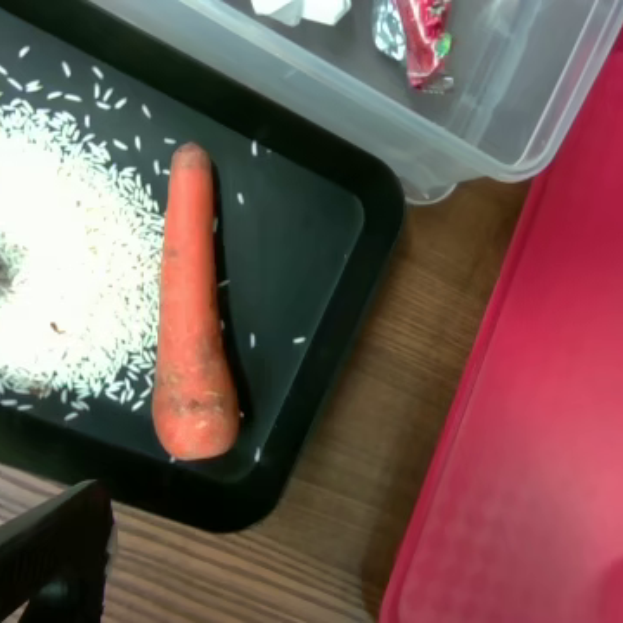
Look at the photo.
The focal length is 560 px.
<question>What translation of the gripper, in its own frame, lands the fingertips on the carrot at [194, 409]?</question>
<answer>left 8.5 centimeters, down 7.4 centimeters, forward 13.1 centimeters</answer>
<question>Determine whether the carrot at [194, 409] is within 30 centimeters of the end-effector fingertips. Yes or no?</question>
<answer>yes</answer>
